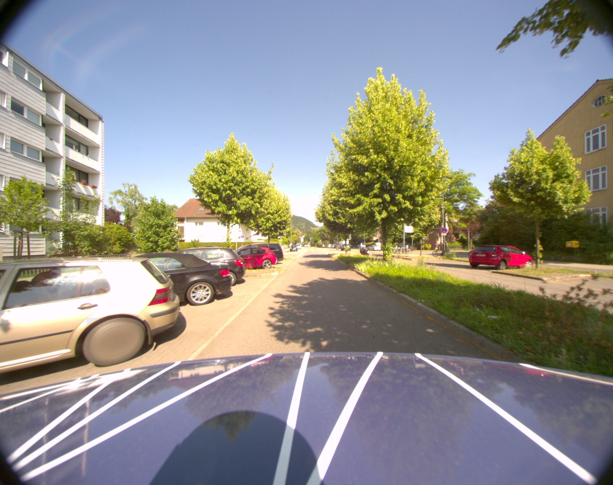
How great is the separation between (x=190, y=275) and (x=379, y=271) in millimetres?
7553

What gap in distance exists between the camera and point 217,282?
5887 mm

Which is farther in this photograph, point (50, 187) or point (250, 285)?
point (50, 187)

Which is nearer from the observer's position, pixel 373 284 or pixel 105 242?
pixel 373 284

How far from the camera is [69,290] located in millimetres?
3125

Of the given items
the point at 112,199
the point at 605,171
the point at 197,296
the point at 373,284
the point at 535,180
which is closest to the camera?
the point at 197,296

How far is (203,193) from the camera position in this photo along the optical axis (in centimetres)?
944

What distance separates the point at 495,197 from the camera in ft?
37.4

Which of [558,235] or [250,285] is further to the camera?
[558,235]

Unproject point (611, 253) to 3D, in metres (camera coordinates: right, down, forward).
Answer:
(19.65, 0.56, 13.90)

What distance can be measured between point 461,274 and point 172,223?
25.9m

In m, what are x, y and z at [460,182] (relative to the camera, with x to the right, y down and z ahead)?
(29.14, -11.84, 40.97)

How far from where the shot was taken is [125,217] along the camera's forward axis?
5082 cm

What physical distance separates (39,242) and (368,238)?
234 ft

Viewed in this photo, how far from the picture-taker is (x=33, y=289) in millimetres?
3122

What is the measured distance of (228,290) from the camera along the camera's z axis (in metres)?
6.06

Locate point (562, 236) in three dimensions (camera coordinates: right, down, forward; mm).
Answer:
(19659, -655, 16640)

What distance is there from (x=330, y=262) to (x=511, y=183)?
37.7ft

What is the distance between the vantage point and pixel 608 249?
14.1m

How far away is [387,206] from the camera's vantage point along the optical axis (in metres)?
9.79

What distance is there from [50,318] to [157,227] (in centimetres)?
2372

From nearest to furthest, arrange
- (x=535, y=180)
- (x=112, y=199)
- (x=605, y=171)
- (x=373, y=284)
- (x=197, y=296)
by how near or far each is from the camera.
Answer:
(x=197, y=296), (x=373, y=284), (x=535, y=180), (x=605, y=171), (x=112, y=199)

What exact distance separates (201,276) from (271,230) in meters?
16.6
